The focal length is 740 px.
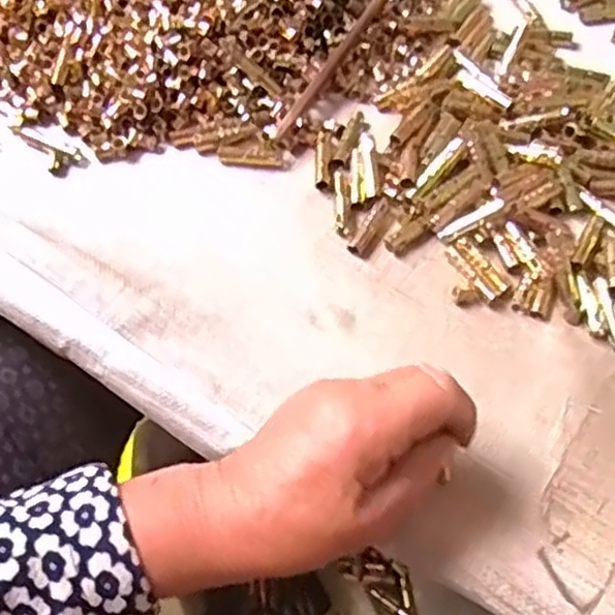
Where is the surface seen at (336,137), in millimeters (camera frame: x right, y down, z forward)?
(18, -105, 460)

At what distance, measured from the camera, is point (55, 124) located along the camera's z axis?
46.5 centimetres

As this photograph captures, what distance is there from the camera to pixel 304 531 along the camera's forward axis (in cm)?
29.2

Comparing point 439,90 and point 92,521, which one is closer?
point 92,521

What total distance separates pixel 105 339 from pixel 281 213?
127mm

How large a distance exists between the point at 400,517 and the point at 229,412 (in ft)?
0.355

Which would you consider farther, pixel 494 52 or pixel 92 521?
pixel 494 52

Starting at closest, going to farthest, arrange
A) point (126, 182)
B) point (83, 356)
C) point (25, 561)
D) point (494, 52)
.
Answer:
point (25, 561)
point (83, 356)
point (126, 182)
point (494, 52)

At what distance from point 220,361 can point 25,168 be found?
0.183 metres

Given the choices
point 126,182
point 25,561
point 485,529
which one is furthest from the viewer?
point 126,182

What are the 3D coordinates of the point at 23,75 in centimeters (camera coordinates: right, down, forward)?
(-18.3, -14.9, 47.6)

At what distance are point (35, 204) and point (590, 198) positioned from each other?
12.78 inches

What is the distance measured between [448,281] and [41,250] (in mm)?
228

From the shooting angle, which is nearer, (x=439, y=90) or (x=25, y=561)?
(x=25, y=561)

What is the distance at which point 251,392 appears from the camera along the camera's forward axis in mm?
380

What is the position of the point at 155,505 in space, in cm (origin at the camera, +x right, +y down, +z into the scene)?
(-6.3, 8.2, 30.4)

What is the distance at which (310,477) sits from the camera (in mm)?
293

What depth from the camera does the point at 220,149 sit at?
0.460 meters

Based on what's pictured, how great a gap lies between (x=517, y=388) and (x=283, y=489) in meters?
0.149

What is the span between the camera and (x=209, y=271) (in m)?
0.415

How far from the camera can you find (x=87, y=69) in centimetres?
47.6

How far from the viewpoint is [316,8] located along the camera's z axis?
48.9 centimetres

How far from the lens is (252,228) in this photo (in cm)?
43.5
